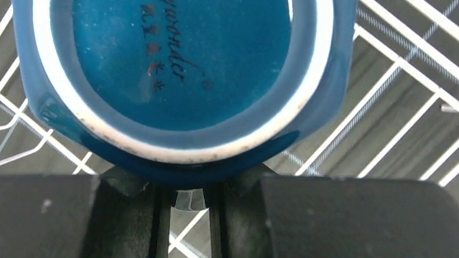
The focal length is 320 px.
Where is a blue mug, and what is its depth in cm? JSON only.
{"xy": [185, 12], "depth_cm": 7.5}
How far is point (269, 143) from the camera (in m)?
0.076
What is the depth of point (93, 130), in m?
0.071
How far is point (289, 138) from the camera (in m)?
0.077
